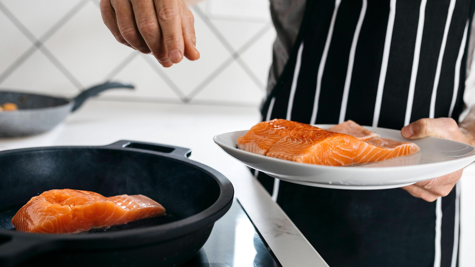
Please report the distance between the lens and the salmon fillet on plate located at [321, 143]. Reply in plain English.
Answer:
Approximately 14.2in.
